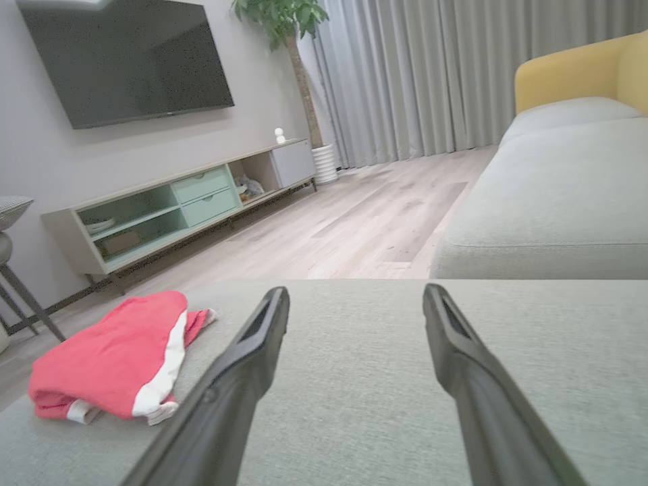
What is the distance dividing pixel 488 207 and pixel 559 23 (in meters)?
3.03

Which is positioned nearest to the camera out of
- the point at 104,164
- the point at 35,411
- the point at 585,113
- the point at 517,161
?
the point at 35,411

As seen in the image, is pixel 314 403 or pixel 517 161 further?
pixel 517 161

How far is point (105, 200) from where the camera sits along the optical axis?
6.150ft

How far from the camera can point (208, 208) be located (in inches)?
89.50

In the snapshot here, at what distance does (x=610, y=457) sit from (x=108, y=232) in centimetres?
218.7

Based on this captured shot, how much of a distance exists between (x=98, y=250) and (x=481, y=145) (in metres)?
3.23

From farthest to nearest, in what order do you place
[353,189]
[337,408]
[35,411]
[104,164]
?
[353,189] → [104,164] → [35,411] → [337,408]

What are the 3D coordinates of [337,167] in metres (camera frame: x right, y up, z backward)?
(0.167, 0.899, -4.104)

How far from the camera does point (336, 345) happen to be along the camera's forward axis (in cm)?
31.1

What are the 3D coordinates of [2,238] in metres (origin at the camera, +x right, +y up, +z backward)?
(-1.111, 0.015, -1.207)

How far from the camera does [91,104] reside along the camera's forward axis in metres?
1.98

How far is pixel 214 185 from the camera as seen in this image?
7.586 ft

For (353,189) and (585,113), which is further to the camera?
(353,189)

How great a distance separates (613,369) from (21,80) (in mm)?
2523

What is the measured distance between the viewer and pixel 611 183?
542mm

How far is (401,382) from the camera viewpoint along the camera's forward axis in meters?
0.24

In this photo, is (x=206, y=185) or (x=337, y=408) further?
(x=206, y=185)

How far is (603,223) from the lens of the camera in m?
0.46

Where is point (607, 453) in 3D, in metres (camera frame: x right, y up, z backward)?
(0.149, -0.111, -0.151)

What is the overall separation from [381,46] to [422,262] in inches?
115.05

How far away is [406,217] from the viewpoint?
1.82 meters

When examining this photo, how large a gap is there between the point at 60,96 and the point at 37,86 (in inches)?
5.23
